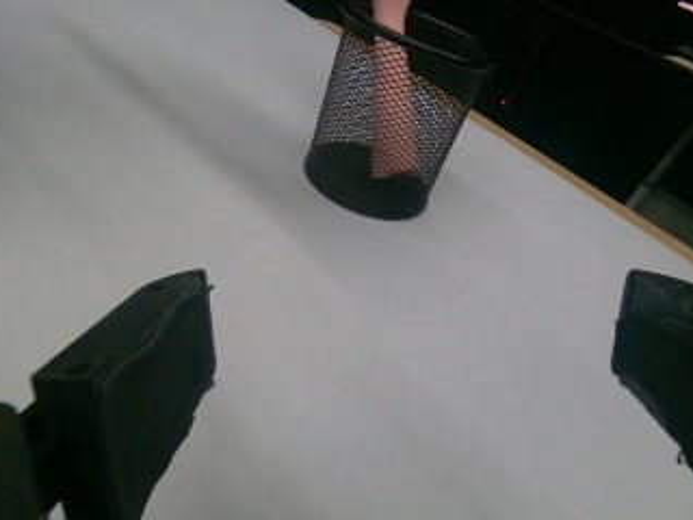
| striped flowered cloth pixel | striped flowered cloth not found |
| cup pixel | <393, 113> |
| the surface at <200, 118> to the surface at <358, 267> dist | 15 cm |
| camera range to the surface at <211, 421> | 15 cm |
